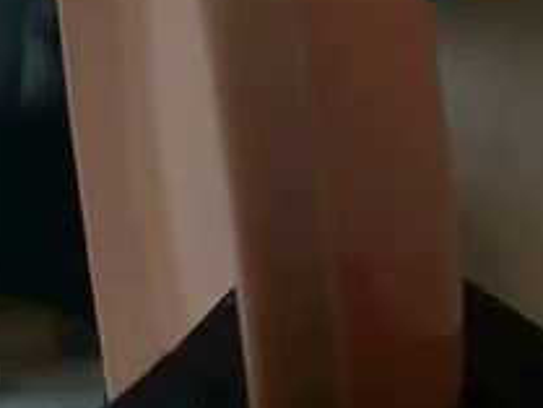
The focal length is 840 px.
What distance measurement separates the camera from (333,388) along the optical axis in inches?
2.53

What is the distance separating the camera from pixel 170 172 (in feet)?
0.653

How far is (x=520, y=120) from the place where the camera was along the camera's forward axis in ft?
0.940

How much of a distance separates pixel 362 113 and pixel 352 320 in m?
0.017

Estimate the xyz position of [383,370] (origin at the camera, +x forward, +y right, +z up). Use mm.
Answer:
(66, 9, -13)

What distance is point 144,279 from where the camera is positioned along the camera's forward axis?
0.212m

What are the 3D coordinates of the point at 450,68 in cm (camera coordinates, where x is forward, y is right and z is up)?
(31.6, 6.8, 5.1)

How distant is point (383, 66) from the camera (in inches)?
2.72

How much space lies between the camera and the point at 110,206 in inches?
8.63

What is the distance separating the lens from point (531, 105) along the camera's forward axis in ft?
0.925

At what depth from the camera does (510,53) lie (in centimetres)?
29.0

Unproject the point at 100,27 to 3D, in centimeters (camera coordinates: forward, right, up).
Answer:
(21.2, -4.4, 4.5)

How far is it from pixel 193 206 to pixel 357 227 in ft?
0.402

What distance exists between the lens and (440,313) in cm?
6.8

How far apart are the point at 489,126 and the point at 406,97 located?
9.43 inches
